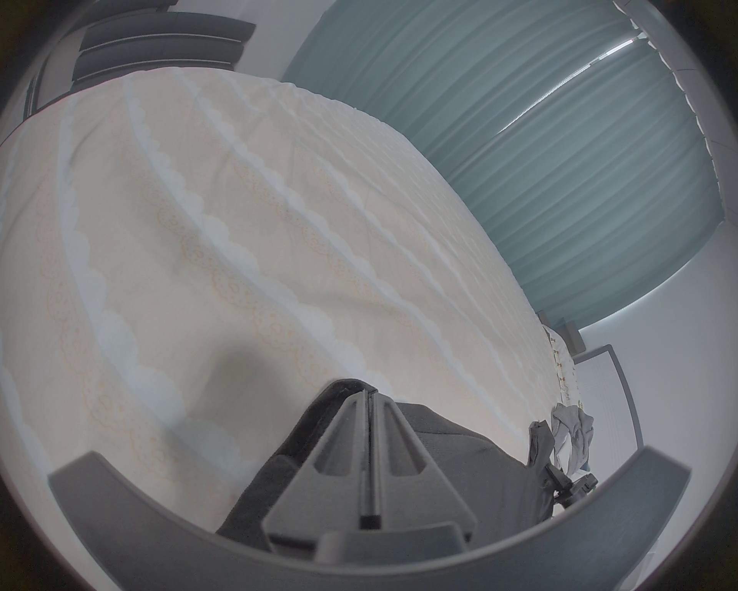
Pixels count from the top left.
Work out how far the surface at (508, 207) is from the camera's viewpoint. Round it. It's 43 in away.
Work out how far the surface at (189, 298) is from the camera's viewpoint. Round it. It's 3 in away.
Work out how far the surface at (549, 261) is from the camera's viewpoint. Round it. It's 44 in away.
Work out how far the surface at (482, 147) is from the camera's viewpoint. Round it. It's 38 in away.
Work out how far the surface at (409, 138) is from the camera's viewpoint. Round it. It's 43 in away.
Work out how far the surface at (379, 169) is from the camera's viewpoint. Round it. It's 12 in away.
